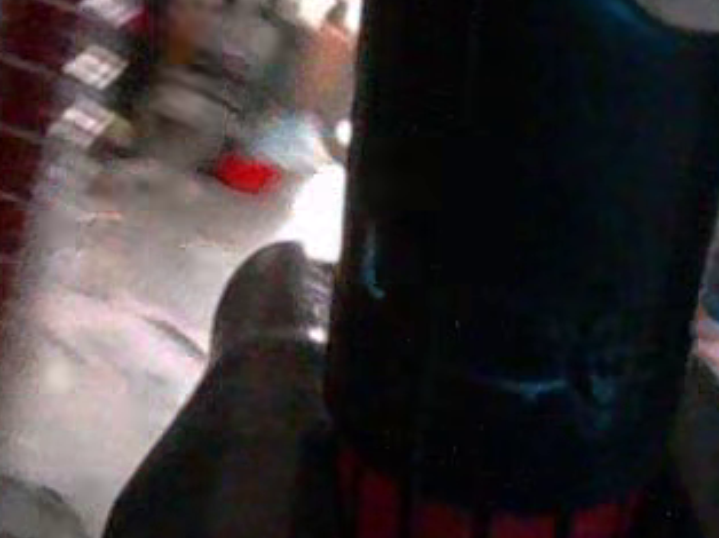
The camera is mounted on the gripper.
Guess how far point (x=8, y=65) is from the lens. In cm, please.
61.3
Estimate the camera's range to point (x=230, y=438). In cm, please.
6.5
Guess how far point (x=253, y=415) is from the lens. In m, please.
0.067
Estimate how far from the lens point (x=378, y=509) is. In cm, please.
6.1
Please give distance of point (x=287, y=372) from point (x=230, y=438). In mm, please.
8
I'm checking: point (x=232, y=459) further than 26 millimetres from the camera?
yep
